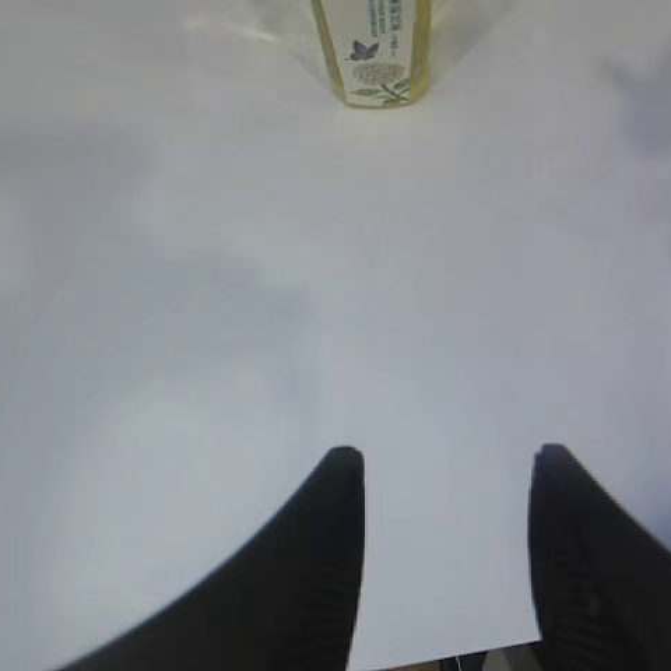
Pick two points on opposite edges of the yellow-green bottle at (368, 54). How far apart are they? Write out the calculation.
True size: about 5.8 cm
Edges: (325, 54), (428, 54)
Size in pixels = 428 - 325 = 103 px
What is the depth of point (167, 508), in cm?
39.0
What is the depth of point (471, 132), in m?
0.430
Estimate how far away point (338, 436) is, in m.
0.399
